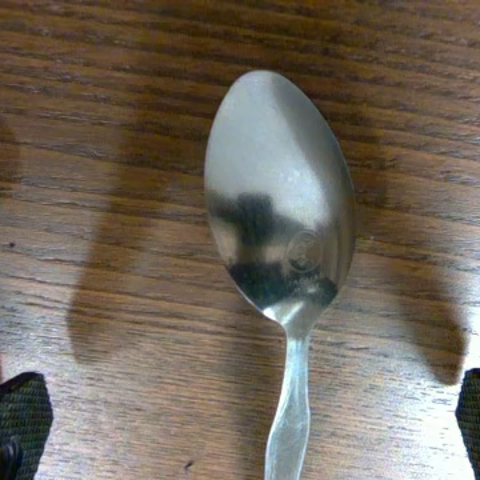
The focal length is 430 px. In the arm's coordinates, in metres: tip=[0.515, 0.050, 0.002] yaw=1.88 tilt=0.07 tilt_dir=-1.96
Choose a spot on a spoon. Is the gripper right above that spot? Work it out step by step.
Spoon: at (278, 179)
Spot straight below the gripper: (255, 369)
Offset right in the image ≈ 0.004 m
Offset up in the image ≈ 0.049 m
Image right, in the arm's axes = (cos(yaw), sin(yaw)) = (cos(1.88), sin(1.88)) = (-0.304, 0.953)
Image up, in the arm's axes = (-sin(yaw), cos(yaw)) = (-0.953, -0.304)
Move = offset right × image right + offset up × image up = 0.004 × (-0.304, 0.953) + 0.049 × (-0.953, -0.304) = (-0.048, -0.011) m
Goal = tip + move = (0.515, 0.050) + (-0.048, -0.011) = (0.467, 0.039) m
Distance to move = √((-0.048)² + (-0.011)²) = 0.049 m
Lined up (within 0.02 m)? 0.049 ≥ 0.02, so no
